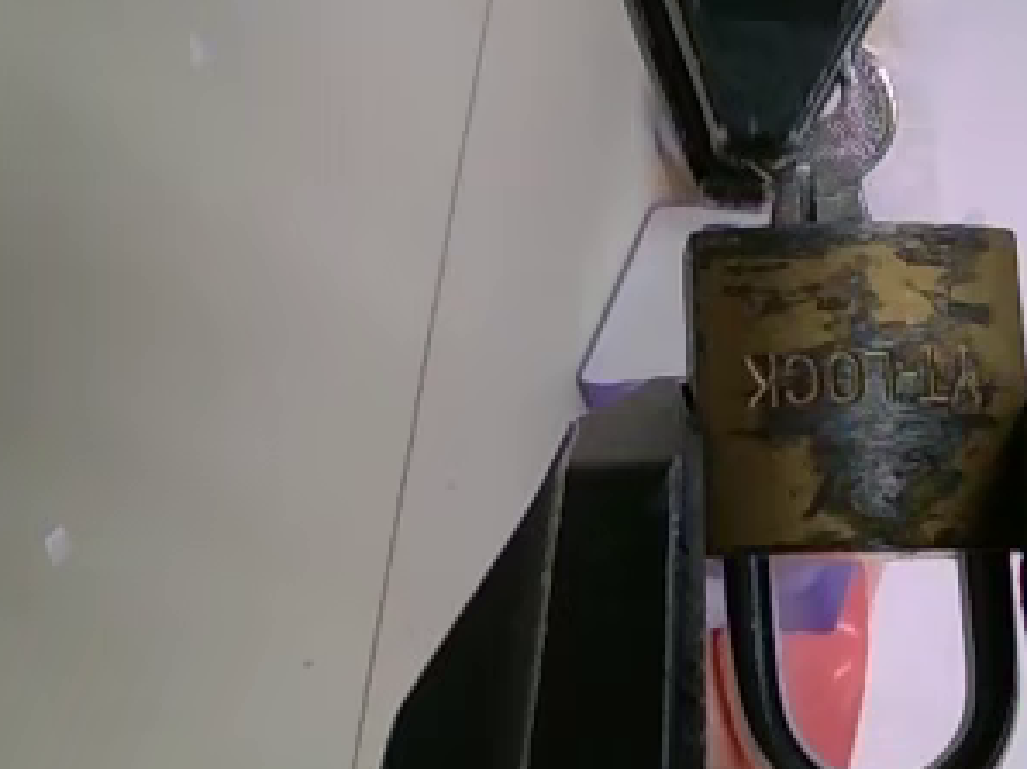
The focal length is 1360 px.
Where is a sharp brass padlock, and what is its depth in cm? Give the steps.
Position in the image: (856, 350)
Opposite edges: (696, 390), (1026, 385)
Apparent size = √((1026 - 696)² + (390 - 385)²) = 330 px
True size ≈ 2.4 cm
Depth = focal length · true size / apparent size = 1360 · 2.4 / 330 = 9.9 cm
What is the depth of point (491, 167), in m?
0.369
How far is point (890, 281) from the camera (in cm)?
9.8
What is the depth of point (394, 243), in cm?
32.1
